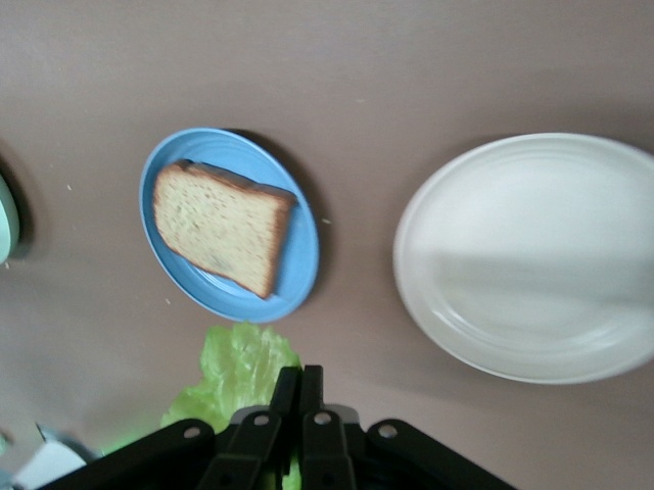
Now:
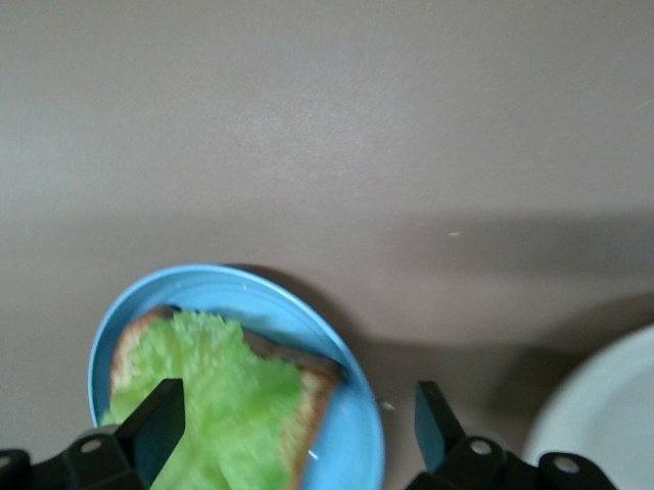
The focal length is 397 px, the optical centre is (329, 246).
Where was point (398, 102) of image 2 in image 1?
out of view
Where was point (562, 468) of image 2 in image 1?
on the gripper
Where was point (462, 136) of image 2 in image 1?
[350, 19]
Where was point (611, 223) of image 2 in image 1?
[434, 83]
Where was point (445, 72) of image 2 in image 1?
out of view
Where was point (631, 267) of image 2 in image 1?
[443, 114]
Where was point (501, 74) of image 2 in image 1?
out of view
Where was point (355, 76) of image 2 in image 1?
out of view
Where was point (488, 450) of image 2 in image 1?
on the gripper
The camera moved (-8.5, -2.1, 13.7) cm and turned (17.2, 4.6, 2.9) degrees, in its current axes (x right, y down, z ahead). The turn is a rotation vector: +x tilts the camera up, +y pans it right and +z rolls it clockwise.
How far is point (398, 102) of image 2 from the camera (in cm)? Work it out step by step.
Same point in image 1: out of view, so can't triangulate
Depth ≈ 21.3 cm
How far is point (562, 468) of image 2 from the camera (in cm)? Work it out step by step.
Same point in image 1: it moves with the camera, so can't triangulate
Depth ≈ 9.4 cm
